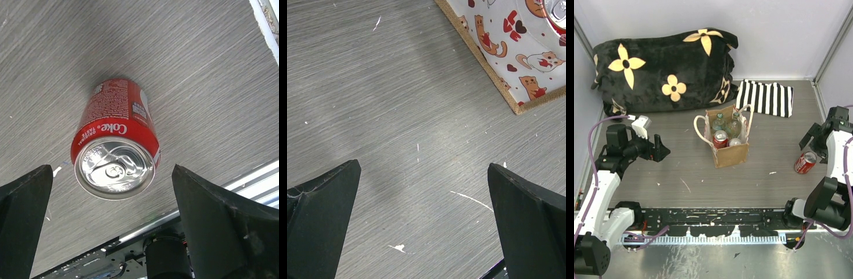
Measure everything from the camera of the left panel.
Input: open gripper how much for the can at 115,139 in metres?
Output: 0.062 m.
